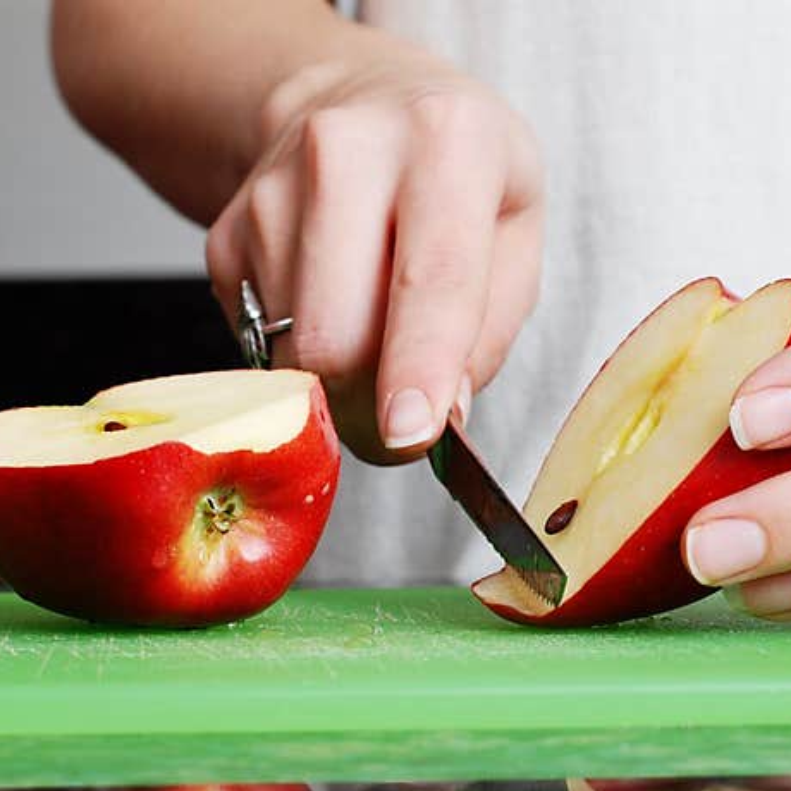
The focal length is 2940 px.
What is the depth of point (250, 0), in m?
0.763
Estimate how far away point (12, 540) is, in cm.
55.1
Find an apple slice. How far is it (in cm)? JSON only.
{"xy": [150, 494], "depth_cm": 54.3}
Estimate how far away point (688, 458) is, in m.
0.549
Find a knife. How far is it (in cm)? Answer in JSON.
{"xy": [444, 466], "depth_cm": 60.9}
